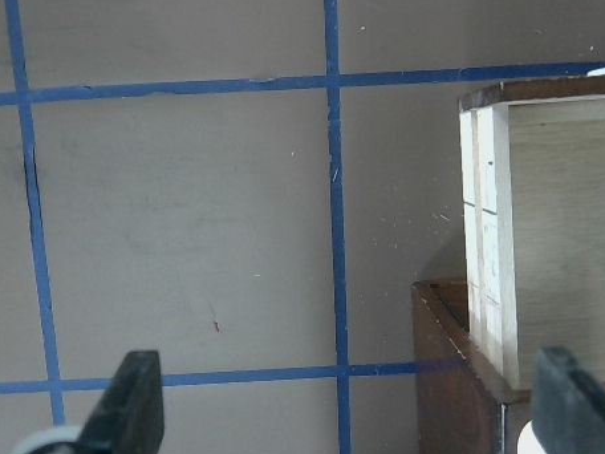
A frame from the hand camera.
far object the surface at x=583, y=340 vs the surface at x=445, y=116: The surface at x=445, y=116.
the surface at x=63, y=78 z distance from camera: 47.2 cm.
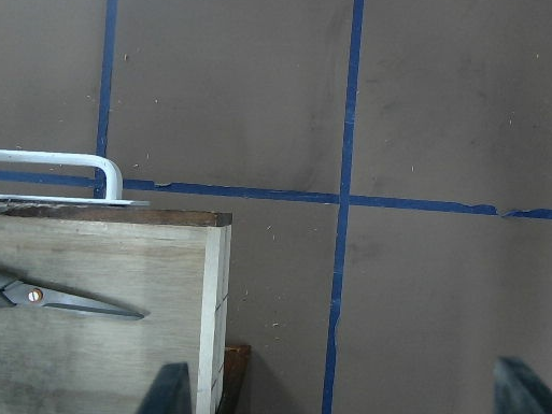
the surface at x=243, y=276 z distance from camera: 50.5 cm.
